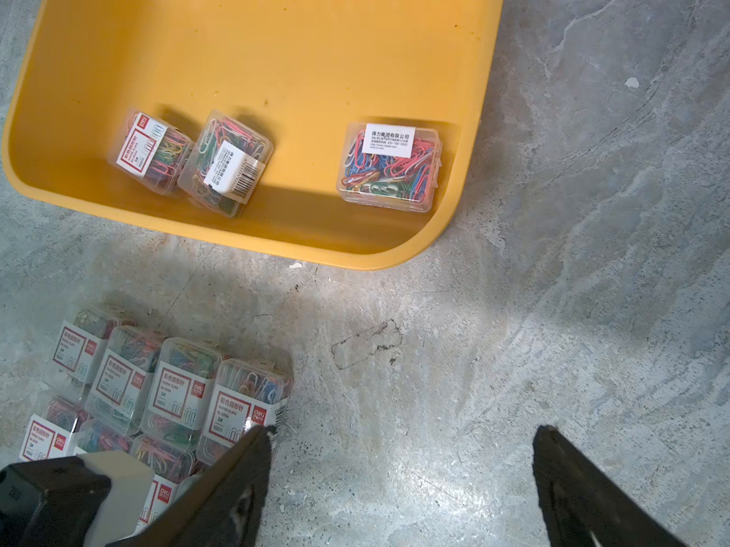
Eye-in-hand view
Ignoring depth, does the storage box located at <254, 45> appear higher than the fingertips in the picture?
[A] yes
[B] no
A
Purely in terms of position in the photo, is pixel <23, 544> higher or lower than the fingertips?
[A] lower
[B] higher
A
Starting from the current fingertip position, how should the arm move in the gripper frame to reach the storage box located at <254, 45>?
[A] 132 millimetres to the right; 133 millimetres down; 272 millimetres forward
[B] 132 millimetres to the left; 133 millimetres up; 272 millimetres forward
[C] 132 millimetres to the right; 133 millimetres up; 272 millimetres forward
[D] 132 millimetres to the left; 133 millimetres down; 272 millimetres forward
B
